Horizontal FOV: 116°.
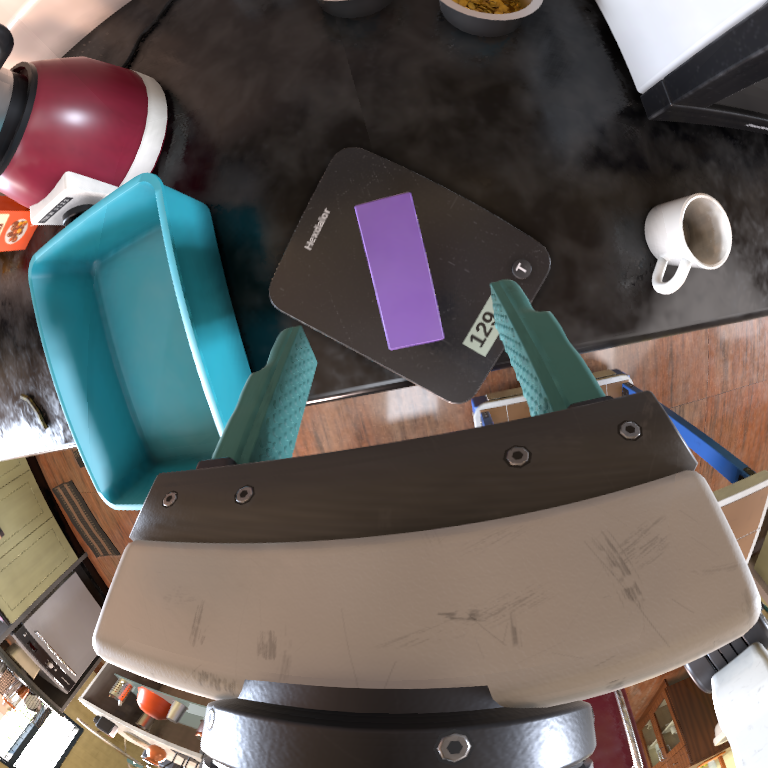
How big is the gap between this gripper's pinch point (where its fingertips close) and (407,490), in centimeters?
10.0

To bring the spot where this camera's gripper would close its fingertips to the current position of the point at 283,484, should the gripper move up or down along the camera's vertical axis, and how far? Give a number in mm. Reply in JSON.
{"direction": "down", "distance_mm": 43}

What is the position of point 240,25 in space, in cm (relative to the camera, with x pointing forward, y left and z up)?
(26.8, 16.3, 40.7)

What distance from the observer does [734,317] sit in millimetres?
297

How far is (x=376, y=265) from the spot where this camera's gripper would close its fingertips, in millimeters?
65

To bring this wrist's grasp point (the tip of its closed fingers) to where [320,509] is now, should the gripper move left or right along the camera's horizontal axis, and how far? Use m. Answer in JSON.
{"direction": "left", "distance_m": 0.017}

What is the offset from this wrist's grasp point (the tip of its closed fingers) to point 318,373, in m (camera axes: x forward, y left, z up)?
(0.225, 0.072, -0.014)

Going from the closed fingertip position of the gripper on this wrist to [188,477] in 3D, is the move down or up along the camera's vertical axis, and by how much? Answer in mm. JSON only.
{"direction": "down", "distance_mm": 45}

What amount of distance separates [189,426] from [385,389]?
243mm

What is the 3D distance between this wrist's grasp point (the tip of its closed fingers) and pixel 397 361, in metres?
0.193

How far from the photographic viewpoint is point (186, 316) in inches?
10.59

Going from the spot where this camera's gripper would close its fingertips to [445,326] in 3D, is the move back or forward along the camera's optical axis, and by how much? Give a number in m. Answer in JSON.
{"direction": "forward", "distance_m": 0.178}

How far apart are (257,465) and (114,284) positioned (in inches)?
17.75

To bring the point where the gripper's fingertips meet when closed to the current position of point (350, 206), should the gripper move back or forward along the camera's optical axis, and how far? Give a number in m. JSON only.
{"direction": "forward", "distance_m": 0.157}

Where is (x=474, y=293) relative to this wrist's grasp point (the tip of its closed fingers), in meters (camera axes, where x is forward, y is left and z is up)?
(0.167, -0.073, 0.055)

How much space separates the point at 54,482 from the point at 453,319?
2.813 m

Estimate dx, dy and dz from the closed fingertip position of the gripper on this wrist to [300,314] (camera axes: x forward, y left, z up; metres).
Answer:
(0.191, 0.084, 0.040)

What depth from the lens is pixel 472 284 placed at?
0.315 m

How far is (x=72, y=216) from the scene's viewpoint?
0.269 meters

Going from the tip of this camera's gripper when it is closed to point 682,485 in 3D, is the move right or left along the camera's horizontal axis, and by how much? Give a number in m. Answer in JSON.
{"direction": "right", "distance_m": 0.039}
